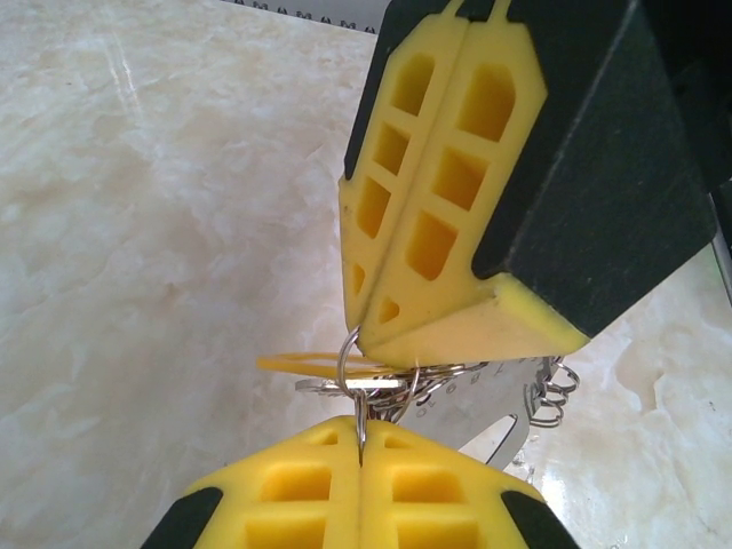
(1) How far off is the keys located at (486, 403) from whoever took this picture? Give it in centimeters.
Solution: 14.0
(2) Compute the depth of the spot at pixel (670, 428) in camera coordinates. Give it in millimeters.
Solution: 250
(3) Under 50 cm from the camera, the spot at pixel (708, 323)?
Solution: Yes
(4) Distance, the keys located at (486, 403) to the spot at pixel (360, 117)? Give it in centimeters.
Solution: 9.5
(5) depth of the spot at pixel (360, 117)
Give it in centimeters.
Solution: 9.3
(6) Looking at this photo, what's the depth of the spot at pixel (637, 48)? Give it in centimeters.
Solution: 5.1
